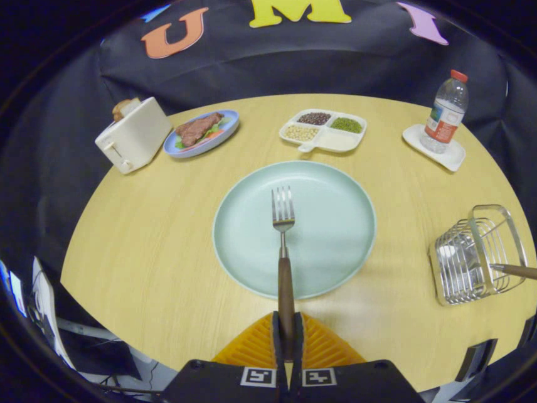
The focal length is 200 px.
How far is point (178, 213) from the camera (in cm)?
29.6
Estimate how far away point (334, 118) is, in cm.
39.0
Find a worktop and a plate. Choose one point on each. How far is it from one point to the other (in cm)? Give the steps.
Worktop: at (140, 247), depth: about 26.4 cm
Plate: at (329, 235), depth: about 25.2 cm
Gap in the image plane: about 30.5 cm
Depth gap = 26.4 - 25.2 = 1.2 cm
Total distance = sqrt(gap in the image plane^2 + depth gap^2) = sqrt(30.5^2 + 1.2^2) = 30.5 cm
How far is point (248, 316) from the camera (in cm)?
20.6
